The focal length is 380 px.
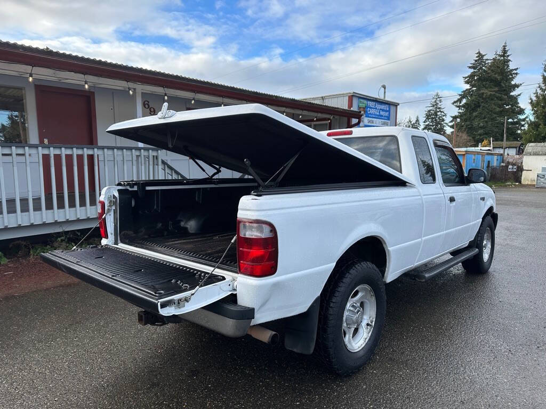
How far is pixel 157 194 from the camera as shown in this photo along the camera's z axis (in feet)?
12.5

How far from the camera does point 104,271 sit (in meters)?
2.71

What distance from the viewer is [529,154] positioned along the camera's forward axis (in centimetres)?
2953

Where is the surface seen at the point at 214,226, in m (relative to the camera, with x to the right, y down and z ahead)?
(-0.67, 0.25, 4.38)

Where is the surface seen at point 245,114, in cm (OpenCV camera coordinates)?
(-18, -58, 244)

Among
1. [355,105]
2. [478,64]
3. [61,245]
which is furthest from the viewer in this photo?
[478,64]

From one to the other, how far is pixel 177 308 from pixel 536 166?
33.4 m

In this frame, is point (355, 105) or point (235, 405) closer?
point (235, 405)

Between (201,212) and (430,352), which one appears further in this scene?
(201,212)

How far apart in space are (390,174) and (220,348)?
7.16 feet

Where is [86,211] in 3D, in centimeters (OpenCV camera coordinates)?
(-311, 11, 635)

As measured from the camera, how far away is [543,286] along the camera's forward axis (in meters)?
5.19

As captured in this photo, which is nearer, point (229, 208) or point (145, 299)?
point (145, 299)

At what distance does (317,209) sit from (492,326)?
2.66 meters

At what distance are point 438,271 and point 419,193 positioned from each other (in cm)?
92

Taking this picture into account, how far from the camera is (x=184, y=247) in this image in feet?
11.3

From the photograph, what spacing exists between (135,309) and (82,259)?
144 cm

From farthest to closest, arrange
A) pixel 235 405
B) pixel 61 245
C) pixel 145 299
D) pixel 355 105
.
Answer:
1. pixel 355 105
2. pixel 61 245
3. pixel 235 405
4. pixel 145 299

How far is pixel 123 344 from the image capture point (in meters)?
3.45

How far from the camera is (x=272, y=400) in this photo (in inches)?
105

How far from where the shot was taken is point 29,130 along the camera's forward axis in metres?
8.34

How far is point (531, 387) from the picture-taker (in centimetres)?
284

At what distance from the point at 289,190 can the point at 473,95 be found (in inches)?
2388
